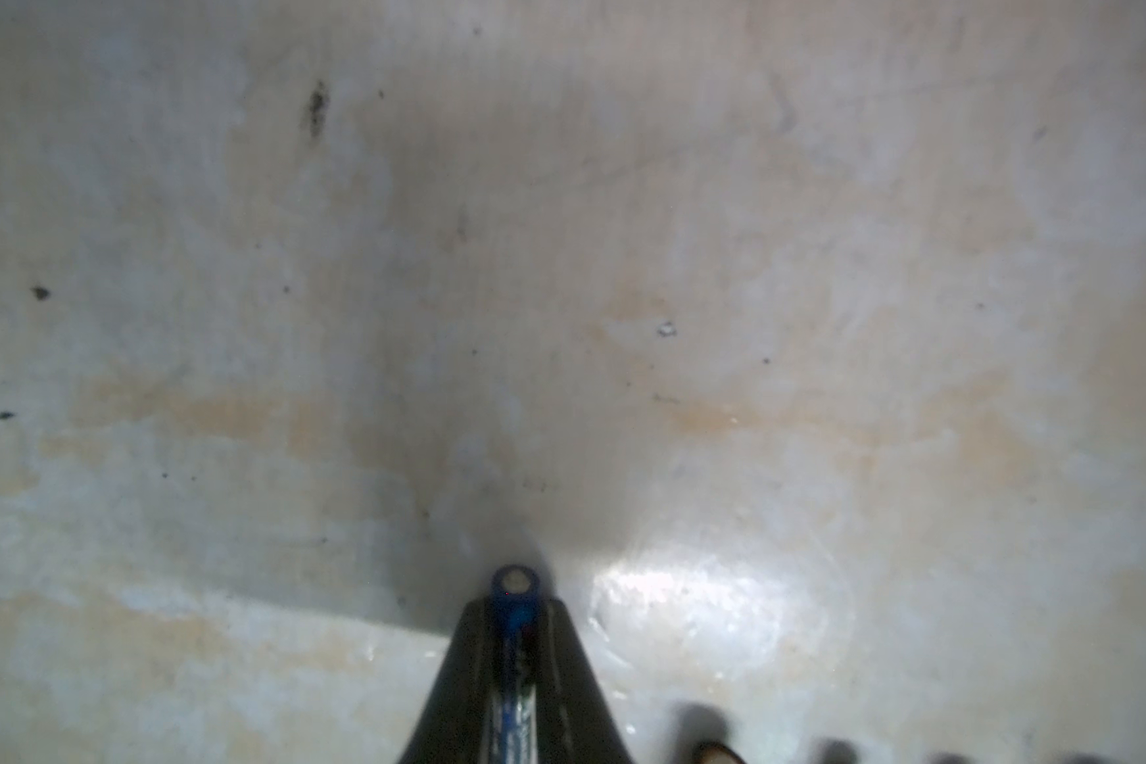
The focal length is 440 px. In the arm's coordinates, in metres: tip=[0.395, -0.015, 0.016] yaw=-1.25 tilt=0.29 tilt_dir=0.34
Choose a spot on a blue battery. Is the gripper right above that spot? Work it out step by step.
Blue battery: at (514, 583)
Spot straight below the gripper: (526, 620)
Error right in the image ≈ -0.003 m
Error up in the image ≈ 0.009 m
Image right, in the arm's axes = (cos(yaw), sin(yaw)) = (cos(-1.25), sin(-1.25)) = (0.315, -0.949)
Image up, in the arm's axes = (-sin(yaw), cos(yaw)) = (0.949, 0.315)
Move = error right × image right + error up × image up = -0.003 × (0.315, -0.949) + 0.009 × (0.949, 0.315) = (0.008, 0.006) m
New position = tip + move = (0.395, -0.015) + (0.008, 0.006) = (0.403, -0.009) m
Distance to move = √(0.008² + 0.006²) = 0.010 m
Lined up (within 0.02 m)? 0.010 < 0.02, so yes
